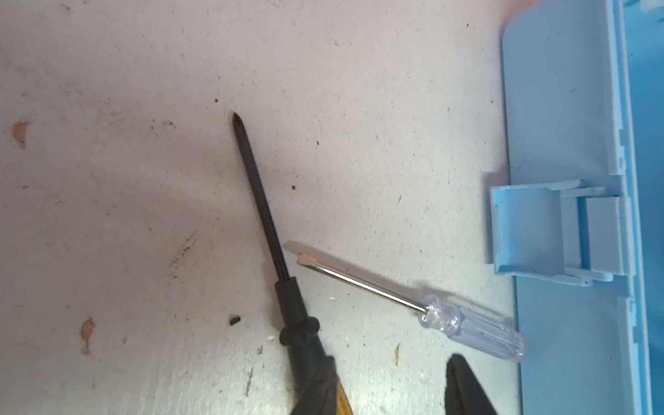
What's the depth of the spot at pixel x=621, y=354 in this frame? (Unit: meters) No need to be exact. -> Roughly 0.13 m.
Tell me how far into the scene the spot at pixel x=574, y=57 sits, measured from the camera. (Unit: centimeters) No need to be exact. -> Roughly 15 cm.
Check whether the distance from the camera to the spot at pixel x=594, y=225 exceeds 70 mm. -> Yes.
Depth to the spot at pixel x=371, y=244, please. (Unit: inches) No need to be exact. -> Roughly 6 in.
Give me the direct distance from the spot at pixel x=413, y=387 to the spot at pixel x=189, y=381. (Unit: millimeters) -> Roughly 102 mm.
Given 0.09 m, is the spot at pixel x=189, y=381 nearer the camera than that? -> No.
